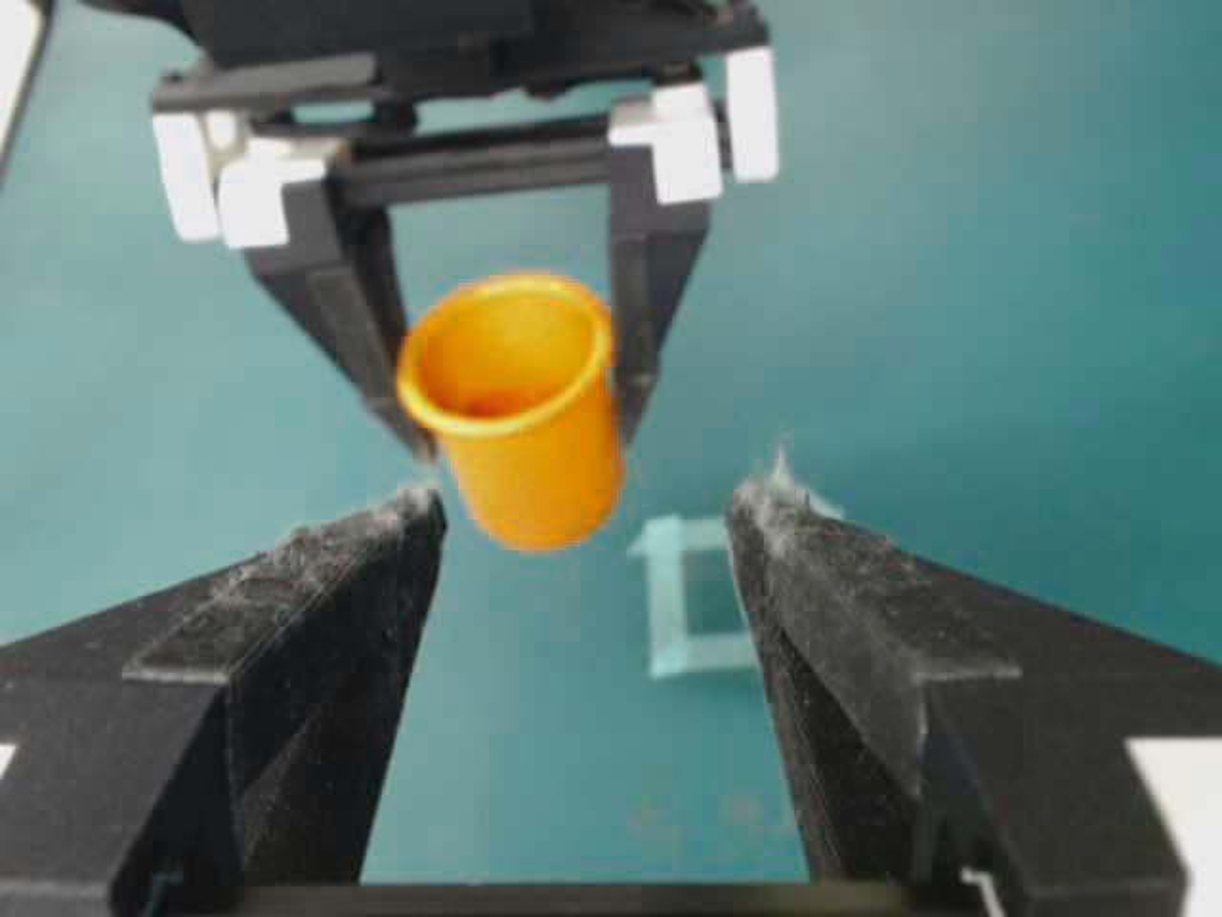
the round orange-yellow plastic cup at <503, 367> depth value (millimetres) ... 364
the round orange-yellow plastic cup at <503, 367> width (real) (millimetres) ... 53
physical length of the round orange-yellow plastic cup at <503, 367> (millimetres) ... 77
